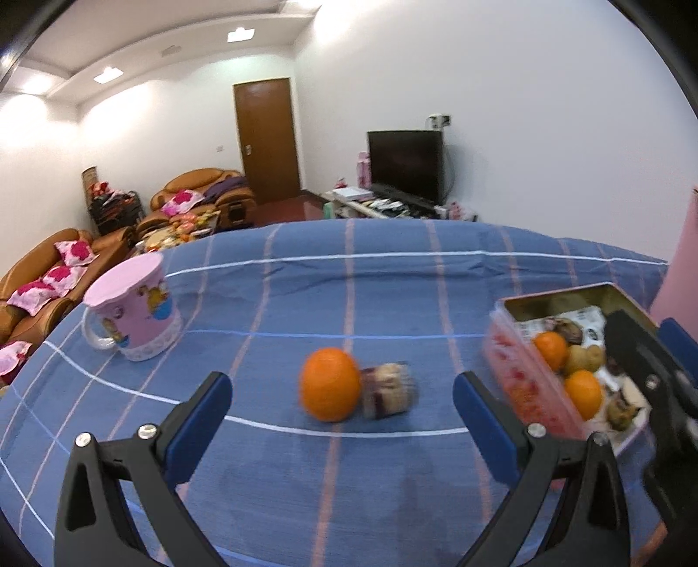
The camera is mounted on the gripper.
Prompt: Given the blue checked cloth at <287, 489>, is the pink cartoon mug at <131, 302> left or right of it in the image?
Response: left

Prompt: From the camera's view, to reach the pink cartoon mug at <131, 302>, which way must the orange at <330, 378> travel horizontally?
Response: left

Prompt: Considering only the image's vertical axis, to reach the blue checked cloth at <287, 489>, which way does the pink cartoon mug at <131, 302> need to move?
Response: down

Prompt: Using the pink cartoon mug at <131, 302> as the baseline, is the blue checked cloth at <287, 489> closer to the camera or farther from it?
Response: closer

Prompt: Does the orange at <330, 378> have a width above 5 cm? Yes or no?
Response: no

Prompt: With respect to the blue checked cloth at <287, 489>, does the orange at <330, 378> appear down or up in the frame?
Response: up

